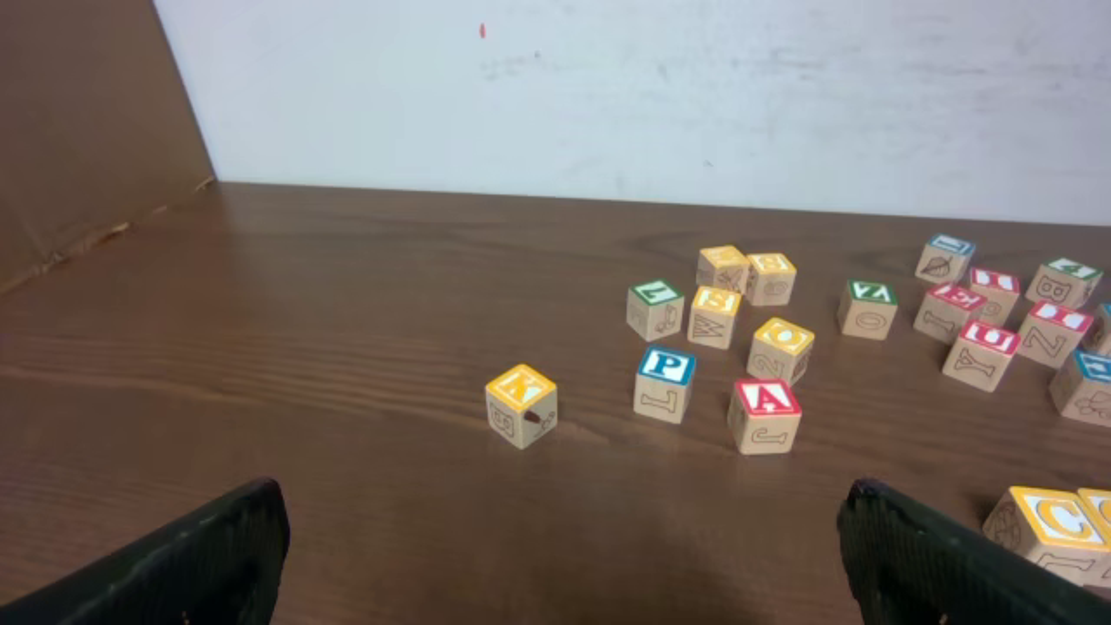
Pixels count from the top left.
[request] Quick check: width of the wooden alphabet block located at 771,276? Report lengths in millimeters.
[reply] 34 mm
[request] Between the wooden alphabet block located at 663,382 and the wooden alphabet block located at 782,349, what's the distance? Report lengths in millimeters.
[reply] 82 mm
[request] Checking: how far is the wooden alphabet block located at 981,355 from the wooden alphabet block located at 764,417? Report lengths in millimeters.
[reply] 164 mm
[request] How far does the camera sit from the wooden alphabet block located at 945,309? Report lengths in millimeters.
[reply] 388 mm
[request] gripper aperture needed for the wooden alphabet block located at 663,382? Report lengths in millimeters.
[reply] 31 mm
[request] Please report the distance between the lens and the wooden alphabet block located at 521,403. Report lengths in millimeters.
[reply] 308 mm
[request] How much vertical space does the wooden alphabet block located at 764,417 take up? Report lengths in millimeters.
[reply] 31 mm
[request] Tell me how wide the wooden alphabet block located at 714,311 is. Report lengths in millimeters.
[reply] 29 mm
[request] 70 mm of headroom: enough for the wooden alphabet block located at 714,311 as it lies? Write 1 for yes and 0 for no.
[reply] 1
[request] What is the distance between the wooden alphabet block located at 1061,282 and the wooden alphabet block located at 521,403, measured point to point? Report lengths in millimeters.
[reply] 419 mm
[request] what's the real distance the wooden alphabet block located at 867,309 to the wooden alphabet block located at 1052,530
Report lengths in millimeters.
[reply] 180 mm
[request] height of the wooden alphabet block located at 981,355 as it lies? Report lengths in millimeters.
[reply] 30 mm
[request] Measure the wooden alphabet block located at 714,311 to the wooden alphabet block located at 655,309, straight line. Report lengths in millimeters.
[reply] 39 mm
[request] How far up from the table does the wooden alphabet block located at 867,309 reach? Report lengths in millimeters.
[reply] 31 mm
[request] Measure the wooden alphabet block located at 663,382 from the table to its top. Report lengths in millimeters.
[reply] 31 mm
